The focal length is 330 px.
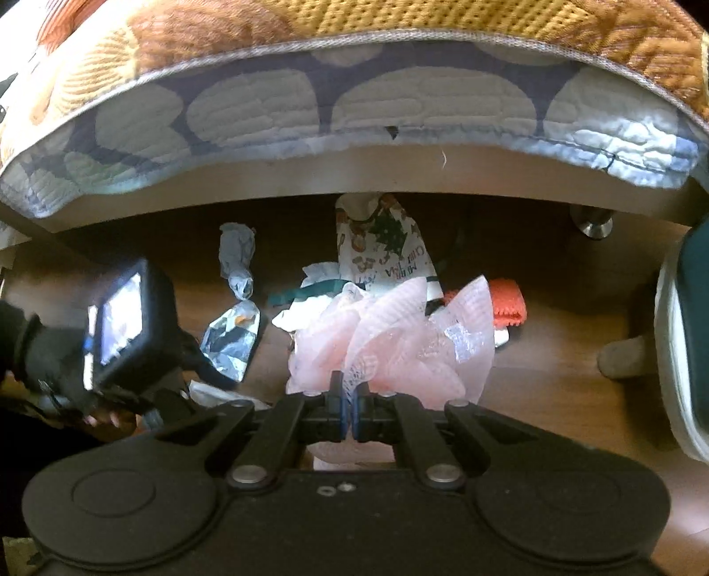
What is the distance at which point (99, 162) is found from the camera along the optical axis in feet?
0.764

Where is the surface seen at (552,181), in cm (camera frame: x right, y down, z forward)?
(15.2, -8.8, 19.9)

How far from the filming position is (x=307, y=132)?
0.647 ft

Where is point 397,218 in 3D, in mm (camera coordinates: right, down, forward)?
(64, -106, 412)

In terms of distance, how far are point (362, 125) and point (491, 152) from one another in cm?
8.7

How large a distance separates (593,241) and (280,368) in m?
0.483

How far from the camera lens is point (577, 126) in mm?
139

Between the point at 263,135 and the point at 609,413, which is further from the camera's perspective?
the point at 609,413

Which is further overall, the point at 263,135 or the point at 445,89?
the point at 263,135

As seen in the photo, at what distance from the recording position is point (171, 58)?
5.29 inches

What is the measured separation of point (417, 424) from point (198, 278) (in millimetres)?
534

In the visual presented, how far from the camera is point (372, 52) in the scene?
131 mm

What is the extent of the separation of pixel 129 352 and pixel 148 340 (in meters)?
0.017

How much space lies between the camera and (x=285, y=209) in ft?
1.697

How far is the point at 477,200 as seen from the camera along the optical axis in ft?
1.409

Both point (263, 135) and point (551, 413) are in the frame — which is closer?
point (263, 135)

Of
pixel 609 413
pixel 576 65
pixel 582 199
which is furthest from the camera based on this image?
pixel 609 413

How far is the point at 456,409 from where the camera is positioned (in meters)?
0.086

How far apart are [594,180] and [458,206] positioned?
0.264 m

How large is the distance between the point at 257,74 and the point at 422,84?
9.2 centimetres

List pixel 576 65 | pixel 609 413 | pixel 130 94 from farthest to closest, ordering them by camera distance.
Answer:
pixel 609 413 > pixel 130 94 > pixel 576 65

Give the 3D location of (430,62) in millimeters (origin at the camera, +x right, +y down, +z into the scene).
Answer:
(42, -121, 132)

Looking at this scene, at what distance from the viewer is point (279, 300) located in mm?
470
